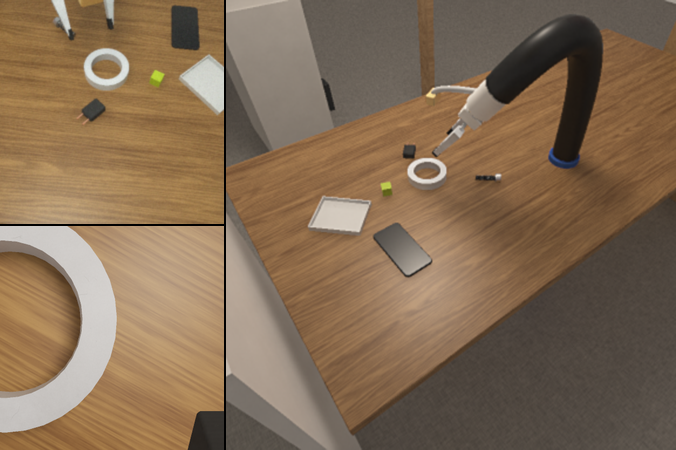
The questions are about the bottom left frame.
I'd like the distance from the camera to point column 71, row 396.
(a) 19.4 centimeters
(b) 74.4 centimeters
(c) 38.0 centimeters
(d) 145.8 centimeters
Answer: (a)
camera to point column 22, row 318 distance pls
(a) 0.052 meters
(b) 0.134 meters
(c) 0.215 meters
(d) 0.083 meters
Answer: (c)
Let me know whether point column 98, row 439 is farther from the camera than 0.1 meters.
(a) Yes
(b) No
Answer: (a)
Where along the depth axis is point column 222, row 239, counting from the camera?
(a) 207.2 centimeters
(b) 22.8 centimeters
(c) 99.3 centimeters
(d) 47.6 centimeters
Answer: (b)
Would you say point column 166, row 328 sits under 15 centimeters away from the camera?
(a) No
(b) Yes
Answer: (a)
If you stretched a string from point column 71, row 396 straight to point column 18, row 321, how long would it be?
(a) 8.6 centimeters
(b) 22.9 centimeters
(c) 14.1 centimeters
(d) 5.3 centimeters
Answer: (d)
